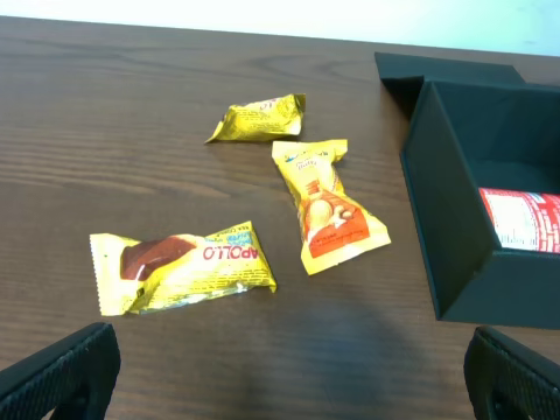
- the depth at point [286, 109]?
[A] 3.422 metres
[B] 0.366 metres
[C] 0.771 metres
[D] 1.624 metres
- [B]
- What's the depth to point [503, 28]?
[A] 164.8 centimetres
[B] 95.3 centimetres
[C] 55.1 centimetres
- [C]
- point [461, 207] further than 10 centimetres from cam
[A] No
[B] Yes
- [B]
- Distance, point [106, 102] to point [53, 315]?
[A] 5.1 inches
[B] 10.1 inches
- [B]
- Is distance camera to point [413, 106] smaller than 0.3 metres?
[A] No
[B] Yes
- [A]
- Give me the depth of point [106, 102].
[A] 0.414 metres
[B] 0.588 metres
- [A]
